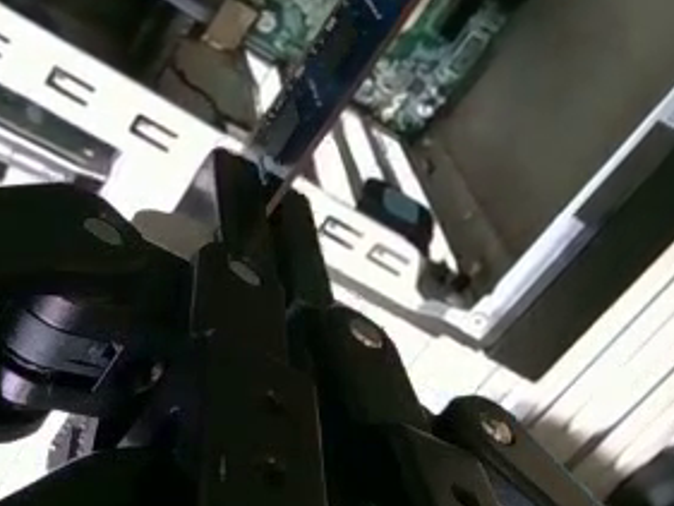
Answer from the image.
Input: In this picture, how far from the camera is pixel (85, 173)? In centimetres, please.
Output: Pixel (85, 173) sits about 32.3 centimetres away.
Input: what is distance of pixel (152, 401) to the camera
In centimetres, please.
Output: Pixel (152, 401) sits about 10.4 centimetres away.
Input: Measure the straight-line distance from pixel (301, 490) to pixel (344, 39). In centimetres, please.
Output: Close to 9.0 centimetres.
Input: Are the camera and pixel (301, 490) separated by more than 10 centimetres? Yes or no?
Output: no
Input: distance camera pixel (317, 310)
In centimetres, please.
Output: Estimated at 12.9 centimetres.
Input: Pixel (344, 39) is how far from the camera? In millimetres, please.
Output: The depth is 153 millimetres.
